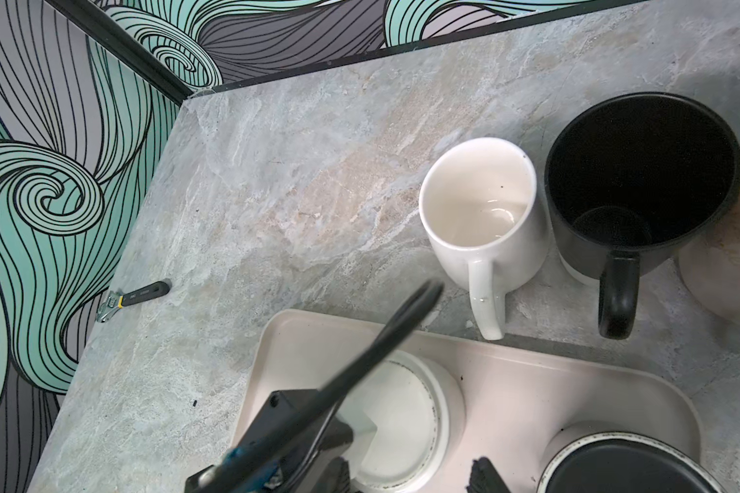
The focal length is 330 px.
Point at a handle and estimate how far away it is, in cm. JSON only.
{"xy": [620, 280], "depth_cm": 17.4}
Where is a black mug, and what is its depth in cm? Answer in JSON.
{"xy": [643, 178], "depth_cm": 22.7}
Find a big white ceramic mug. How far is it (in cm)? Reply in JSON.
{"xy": [460, 189], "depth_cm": 26.7}
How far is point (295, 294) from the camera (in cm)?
37.7
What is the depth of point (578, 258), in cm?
21.1
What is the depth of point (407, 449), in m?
0.20
